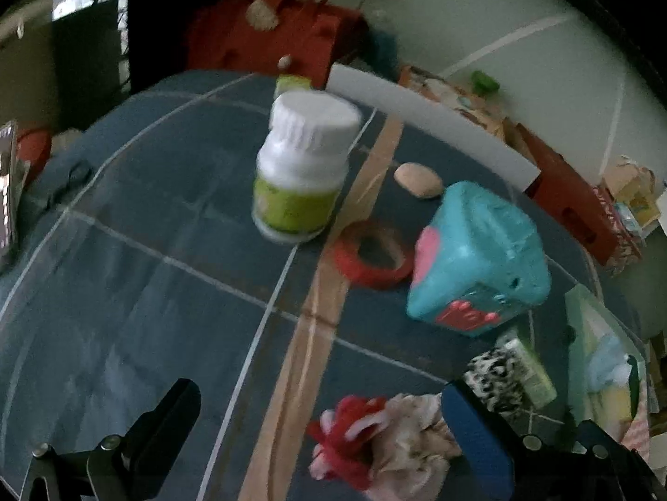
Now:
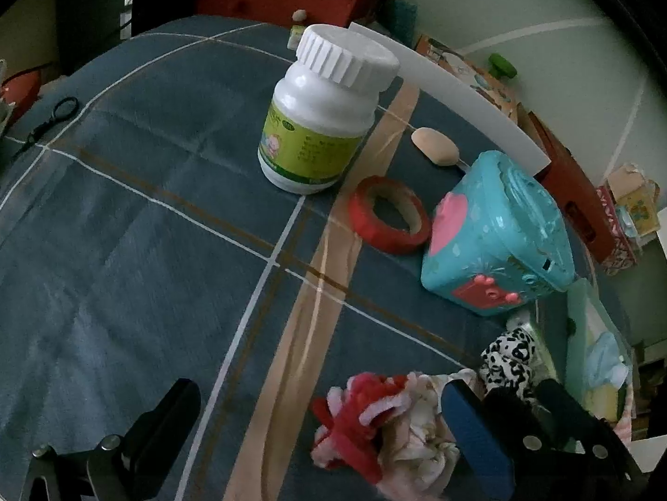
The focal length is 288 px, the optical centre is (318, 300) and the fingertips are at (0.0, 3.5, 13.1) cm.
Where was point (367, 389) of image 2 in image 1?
[351, 409]
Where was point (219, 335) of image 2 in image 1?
[228, 371]
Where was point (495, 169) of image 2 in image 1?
[459, 200]
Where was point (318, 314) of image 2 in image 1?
[312, 350]
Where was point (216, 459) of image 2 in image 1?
[228, 474]
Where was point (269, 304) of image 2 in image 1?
[269, 344]
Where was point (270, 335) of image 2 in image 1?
[270, 370]
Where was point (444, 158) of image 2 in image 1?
[427, 191]
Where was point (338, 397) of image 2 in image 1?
[329, 418]
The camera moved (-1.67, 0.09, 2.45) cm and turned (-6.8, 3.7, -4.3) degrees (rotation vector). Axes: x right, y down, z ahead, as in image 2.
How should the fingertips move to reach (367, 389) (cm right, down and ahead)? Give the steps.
Match in image 1: (351, 409)
Lens distortion: small
With the camera's turn undone = (351, 409) rotated by (6.8, -3.7, 4.3) degrees = (325, 372)
Parallax in x = 325 - 367 = -42 px
Pixels from centre = 325 - 318 = 7 px
Depth = (focal length × move right - pixels from centre × move ahead) / parallax = (288 × (-1.67) - 7 × 2.45) / (-42) = (-480.96 - 17.15) / (-42) = -498.11 / (-42) = 11.9 cm
Right of the camera = (x - centre x) × depth / focal length = (367 - 318) × 11.9 / 288 = 2.0 cm
Down from the camera = (y - centre y) × depth / focal length = (389 - 300) × 11.9 / 288 = 3.7 cm
From the fingertips = (right, down, depth) - fingertips = (2.0, 3.7, 11.9) - (0.0, 3.5, 13.1) = (2.0, 0.2, -1.2) cm
Would closing now pinch that exact spot? maybe
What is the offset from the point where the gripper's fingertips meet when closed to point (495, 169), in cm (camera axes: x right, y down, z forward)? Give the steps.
Match in image 1: (459, 200)
Lens distortion: too large to triangulate
Estimated depth ≈ 12.3 cm
Right of the camera ≈ 9.6 cm
Down from the camera ≈ -7.1 cm
From the fingertips = (right, down, depth) - fingertips = (9.6, -7.1, 12.3) - (0.0, 3.5, 13.1) = (9.6, -10.6, -0.8) cm
Would closing now pinch that exact spot? no
